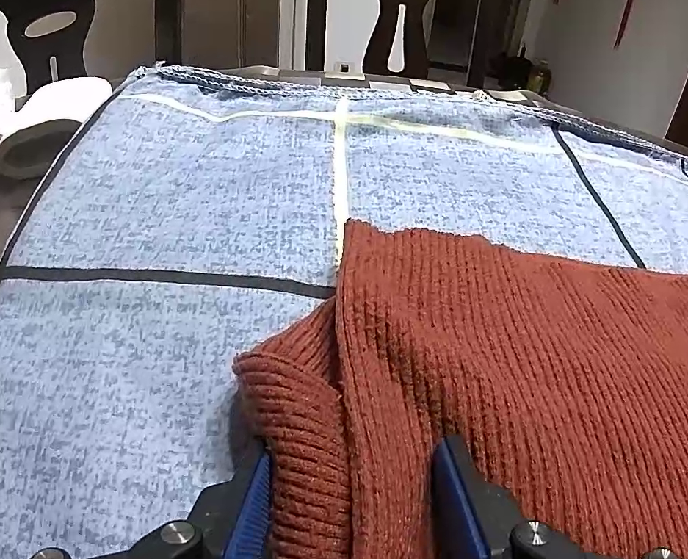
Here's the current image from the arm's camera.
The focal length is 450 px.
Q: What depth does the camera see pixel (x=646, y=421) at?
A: 12.2 cm.
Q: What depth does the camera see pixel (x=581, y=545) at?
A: 9.4 cm.
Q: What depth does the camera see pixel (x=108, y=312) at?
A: 15.7 cm.
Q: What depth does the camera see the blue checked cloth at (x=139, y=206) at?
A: 20.5 cm.
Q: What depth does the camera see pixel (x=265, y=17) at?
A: 81.3 cm.
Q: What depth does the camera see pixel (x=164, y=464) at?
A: 11.9 cm.
